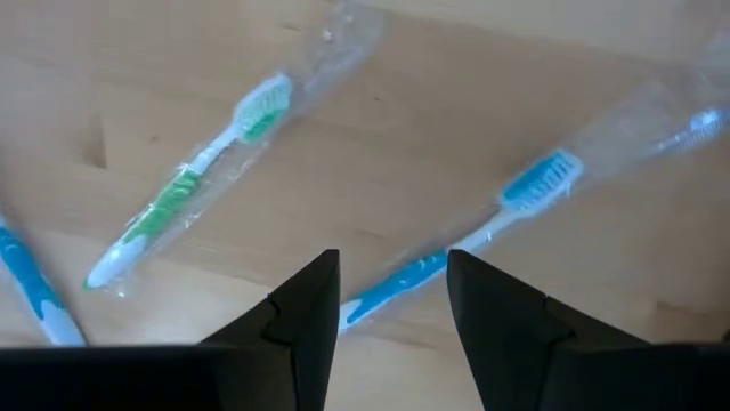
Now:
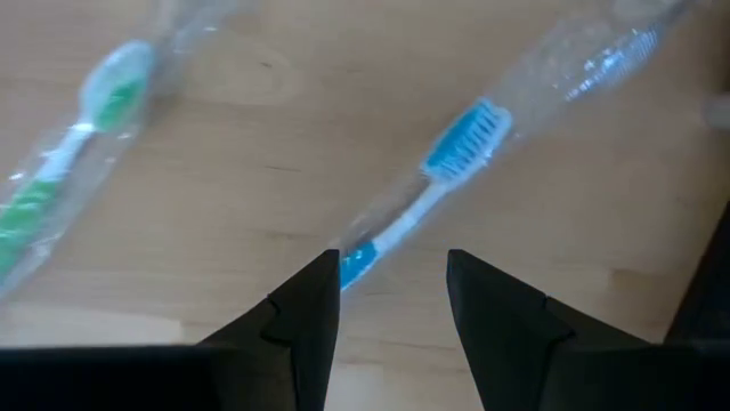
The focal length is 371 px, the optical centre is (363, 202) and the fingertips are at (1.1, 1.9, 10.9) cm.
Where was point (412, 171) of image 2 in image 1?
[487, 201]
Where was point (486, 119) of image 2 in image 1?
[560, 166]
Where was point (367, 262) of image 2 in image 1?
[440, 266]
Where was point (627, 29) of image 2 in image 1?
[703, 105]
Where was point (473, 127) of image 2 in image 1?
[548, 171]
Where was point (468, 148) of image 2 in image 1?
[540, 188]
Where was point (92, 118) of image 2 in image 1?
[239, 129]
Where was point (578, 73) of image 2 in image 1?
[654, 135]
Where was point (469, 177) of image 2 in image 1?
[538, 211]
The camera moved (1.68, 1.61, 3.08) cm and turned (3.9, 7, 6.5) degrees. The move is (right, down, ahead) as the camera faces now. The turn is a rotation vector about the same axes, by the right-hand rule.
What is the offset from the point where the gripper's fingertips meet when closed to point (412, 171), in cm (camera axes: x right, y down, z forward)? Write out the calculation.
In image 1: (487, 201)
Lens distortion: small
With the camera's turn undone = (487, 201) rotated by (-3.9, -7, -6.5) degrees = (439, 215)
Disparity in y = 215 - 171 = 44 px
Pixels from centre = 215 - 202 = 13 px
Depth = (focal length × move down - pixels from centre × move ahead) / disparity = (371 × 1.61 - 13 × 3.08) / 44 = (597.31 - 40.04) / 44 = 557.27 / 44 = 12.7 cm
Right of the camera = (x - centre x) × depth / focal length = (412 - 363) × 12.7 / 371 = 1.7 cm
Down from the camera = (y - centre y) × depth / focal length = (171 - 202) × 12.7 / 371 = -1.1 cm
Offset = (right, down, depth) - fingertips = (1.7, -1.1, 12.7) - (1.1, 1.9, 10.9) = (0.6, -3.0, 1.8) cm
If I closed now, would that point be between the fingertips? no
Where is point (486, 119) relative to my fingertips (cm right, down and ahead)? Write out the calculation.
In image 1: (560, 166)
Lens distortion: small
With the camera's turn undone = (560, 166) rotated by (-3.9, -7, -6.5) degrees = (501, 174)
Disparity in y = 174 - 119 = 55 px
Pixels from centre = 174 - 202 = -28 px
Depth = (focal length × move down - pixels from centre × move ahead) / disparity = (371 × 1.61 - (-28) × 3.08) / 55 = (597.31 - (-86.24)) / 55 = 683.55 / 55 = 12.4 cm
Right of the camera = (x - centre x) × depth / focal length = (486 - 363) × 12.4 / 371 = 4.1 cm
Down from the camera = (y - centre y) × depth / focal length = (119 - 202) × 12.4 / 371 = -2.8 cm
Offset = (right, down, depth) - fingertips = (4.1, -2.8, 12.4) - (1.1, 1.9, 10.9) = (3.0, -4.7, 1.5) cm
If I closed now, would that point be between the fingertips? no
